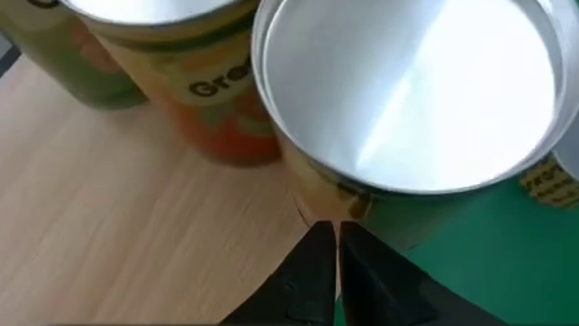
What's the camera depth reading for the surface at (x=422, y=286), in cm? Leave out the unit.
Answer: 6.9
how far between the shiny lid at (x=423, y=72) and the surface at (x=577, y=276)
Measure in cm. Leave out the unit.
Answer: 27.8
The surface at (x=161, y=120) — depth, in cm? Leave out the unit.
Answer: 19.2
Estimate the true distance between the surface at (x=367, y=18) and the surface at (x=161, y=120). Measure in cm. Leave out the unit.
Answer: 12.5
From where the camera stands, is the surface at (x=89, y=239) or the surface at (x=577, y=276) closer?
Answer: surface at (x=89, y=239)
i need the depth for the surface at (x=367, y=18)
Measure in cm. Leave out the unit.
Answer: 9.4
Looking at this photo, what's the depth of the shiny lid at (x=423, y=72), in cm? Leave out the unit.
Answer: 8.9
